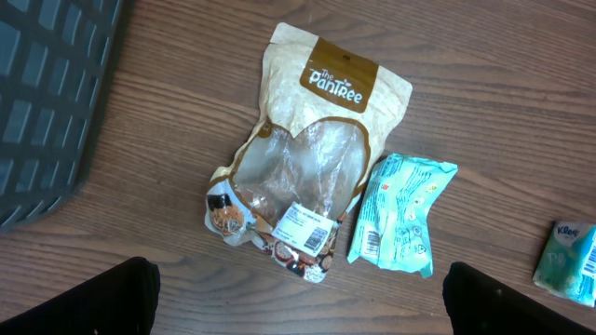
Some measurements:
<question>Suppose the tissue pack gets carried past the teal packet at column 401, row 214 to its far side. Would it go right or left across the image?
(A) right (B) left</question>
<answer>B</answer>
<question>Would rotating the camera to the right push the tissue pack further from the centre of view?
(A) yes (B) no</question>
<answer>B</answer>
<question>Which direction, left or right, do you sweep the teal packet at column 401, row 214 to get it closer to the gripper, as the camera sees it?
(A) left (B) right</question>
<answer>A</answer>
<question>A graduated filter darkens the photo progressively toward its top edge. Which of the tissue pack or the brown Pantree pouch gets darkened more?
(A) the tissue pack (B) the brown Pantree pouch</question>
<answer>B</answer>
